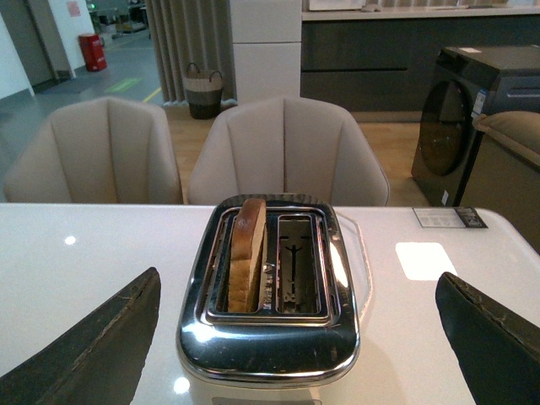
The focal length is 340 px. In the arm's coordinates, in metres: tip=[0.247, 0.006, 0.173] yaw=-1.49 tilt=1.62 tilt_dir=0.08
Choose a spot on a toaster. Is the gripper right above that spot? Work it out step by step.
Toaster: pixel (270, 330)
Where the gripper would land: below the picture
Error right in the picture: about -0.013 m
Error up in the picture: about 0.116 m
Picture right, in the arm's axes = (cos(yaw), sin(yaw)) = (cos(-1.49), sin(-1.49)) = (0.081, -0.997)
Picture up, in the arm's axes = (-sin(yaw), cos(yaw)) = (0.997, 0.081)
Move = error right * picture right + error up * picture up = -0.013 * (0.081, -0.997) + 0.116 * (0.997, 0.081) = (0.115, 0.022) m
Goal = tip + move = (0.247, 0.006) + (0.115, 0.022) = (0.362, 0.028) m
Length of the move = sqrt(0.115^2 + 0.022^2) = 0.117 m
Lined up (within 0.02 m)? 0.117 >= 0.02, so no
